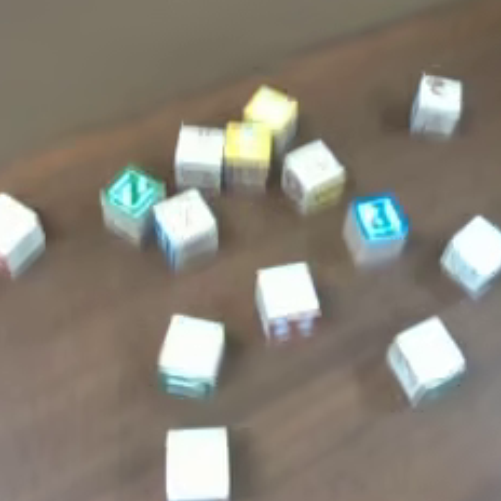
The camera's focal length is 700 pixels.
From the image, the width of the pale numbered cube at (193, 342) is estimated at 3 cm.
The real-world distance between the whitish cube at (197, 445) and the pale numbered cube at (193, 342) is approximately 6 cm.
